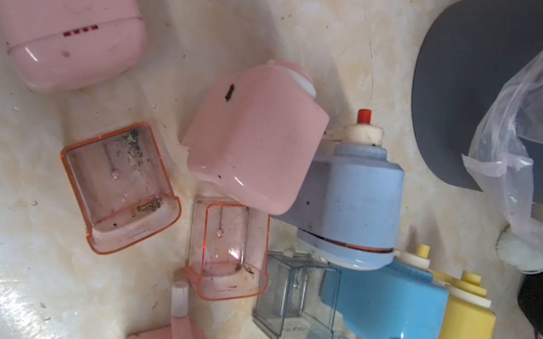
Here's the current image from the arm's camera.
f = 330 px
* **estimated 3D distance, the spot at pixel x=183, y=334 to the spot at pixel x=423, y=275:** 0.185 meters
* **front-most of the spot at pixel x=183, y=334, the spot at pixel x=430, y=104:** The spot at pixel x=183, y=334
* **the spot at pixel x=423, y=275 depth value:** 0.271 meters
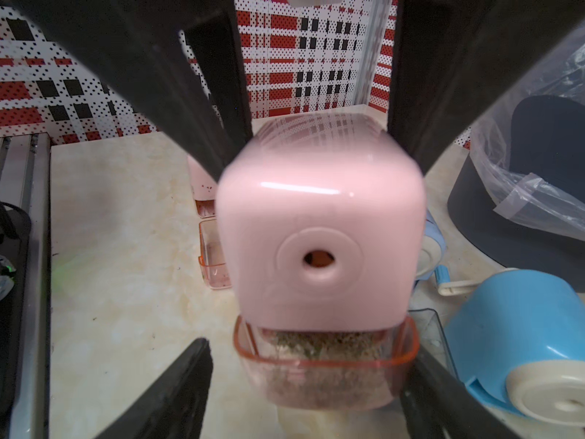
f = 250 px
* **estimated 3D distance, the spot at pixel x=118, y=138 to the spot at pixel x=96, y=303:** 0.312 meters
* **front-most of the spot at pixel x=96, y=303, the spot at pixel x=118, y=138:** The spot at pixel x=96, y=303
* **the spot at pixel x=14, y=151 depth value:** 0.358 meters
